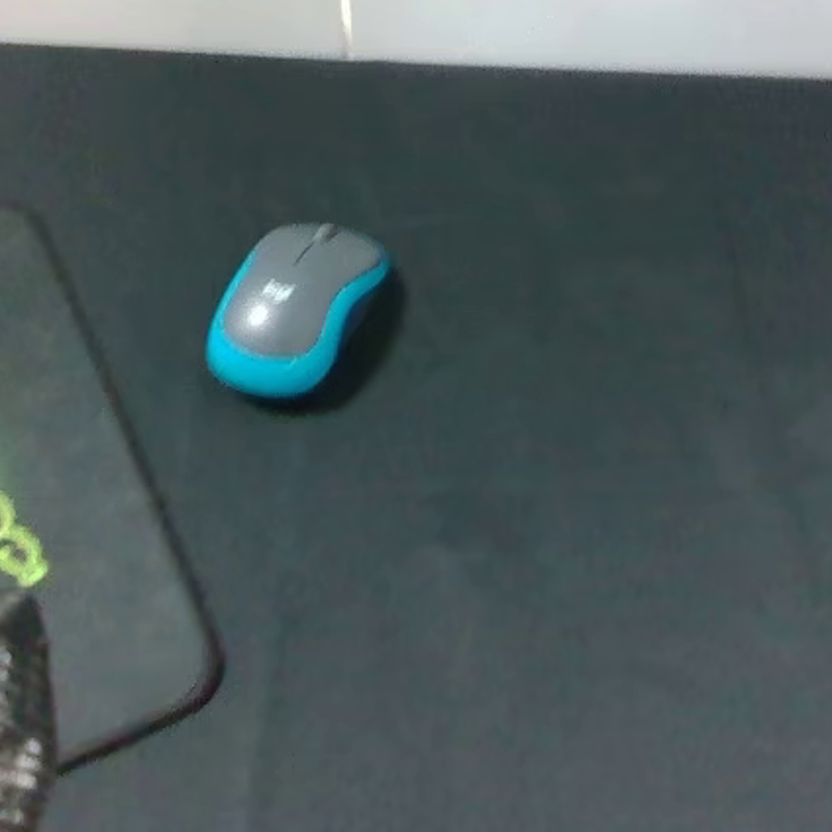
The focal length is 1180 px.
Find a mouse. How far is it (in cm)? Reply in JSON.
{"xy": [299, 293], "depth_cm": 49.1}
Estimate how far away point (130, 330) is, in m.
0.53
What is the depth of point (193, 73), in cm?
65.0
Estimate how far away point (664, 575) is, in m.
0.45
